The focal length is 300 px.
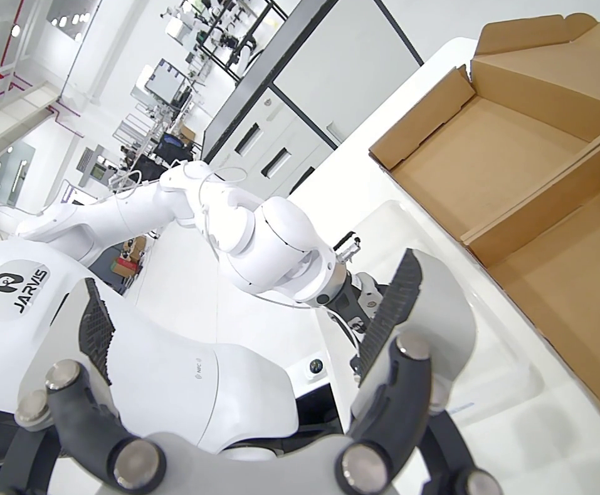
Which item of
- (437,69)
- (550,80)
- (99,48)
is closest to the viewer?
(550,80)

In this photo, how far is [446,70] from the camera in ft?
2.367

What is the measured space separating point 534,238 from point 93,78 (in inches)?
252.26

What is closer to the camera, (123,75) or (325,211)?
(325,211)

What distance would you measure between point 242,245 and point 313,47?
0.824 m

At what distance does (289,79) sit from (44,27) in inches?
241.23

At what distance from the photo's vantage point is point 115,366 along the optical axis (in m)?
0.373

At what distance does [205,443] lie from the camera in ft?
1.427

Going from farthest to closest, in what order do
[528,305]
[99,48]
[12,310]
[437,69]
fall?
[99,48] > [437,69] > [528,305] > [12,310]

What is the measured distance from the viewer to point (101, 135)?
5.204 meters

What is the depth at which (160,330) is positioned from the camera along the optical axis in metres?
0.490

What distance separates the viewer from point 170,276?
3.852m

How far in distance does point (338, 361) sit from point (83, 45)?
6289 mm

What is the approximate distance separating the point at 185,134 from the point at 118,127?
6.541ft

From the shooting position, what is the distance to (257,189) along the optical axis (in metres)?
1.092

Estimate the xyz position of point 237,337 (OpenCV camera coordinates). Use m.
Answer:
(-0.499, 0.684, 2.188)

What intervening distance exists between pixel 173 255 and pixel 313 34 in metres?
3.901

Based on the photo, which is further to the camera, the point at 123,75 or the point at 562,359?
the point at 123,75

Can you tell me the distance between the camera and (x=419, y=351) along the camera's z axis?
7.6 centimetres

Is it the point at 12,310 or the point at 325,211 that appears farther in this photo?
the point at 325,211

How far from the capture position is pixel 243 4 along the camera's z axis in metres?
3.714

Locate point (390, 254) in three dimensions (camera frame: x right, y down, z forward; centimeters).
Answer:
(15.6, 1.4, 56.8)

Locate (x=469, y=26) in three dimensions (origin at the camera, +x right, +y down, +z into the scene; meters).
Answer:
(0.993, -1.295, 1.878)
